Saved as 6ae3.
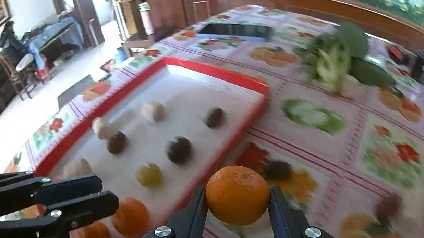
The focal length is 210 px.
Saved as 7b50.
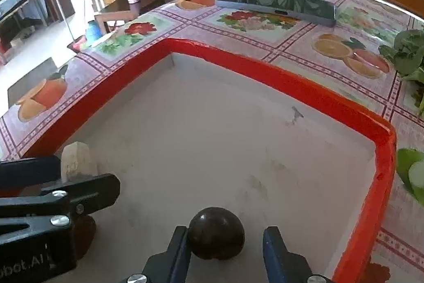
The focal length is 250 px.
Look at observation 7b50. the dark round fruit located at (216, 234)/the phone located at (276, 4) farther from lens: phone
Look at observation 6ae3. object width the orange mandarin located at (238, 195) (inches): 1.3
